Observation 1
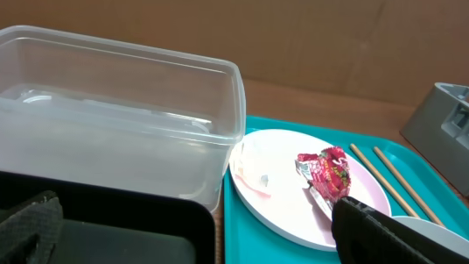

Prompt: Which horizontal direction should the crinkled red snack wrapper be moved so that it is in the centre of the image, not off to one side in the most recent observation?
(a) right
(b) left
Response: (b)

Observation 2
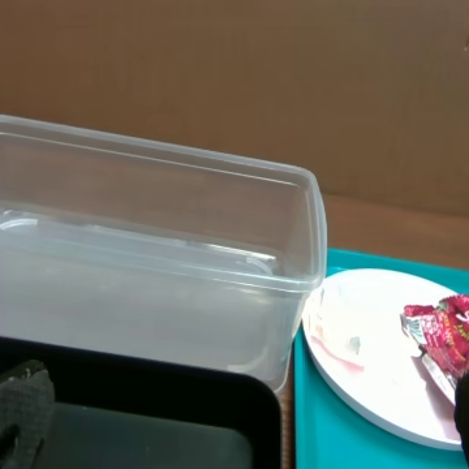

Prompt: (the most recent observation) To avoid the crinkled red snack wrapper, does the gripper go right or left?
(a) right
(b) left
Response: (b)

